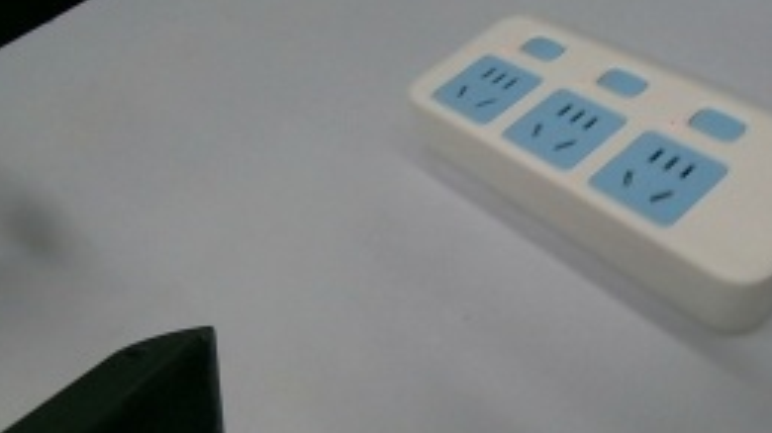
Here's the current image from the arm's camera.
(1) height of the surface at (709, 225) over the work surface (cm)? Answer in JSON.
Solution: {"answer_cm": 2.9}
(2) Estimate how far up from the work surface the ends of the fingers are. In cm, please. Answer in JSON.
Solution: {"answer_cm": 9.4}
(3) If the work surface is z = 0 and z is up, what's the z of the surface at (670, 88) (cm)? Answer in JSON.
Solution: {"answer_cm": 2.9}
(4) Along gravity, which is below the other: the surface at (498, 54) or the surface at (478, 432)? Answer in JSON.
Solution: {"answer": "surface at (478, 432)"}
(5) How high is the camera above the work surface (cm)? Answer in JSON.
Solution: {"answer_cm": 18.9}
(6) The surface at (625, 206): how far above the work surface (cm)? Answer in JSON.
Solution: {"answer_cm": 2.9}
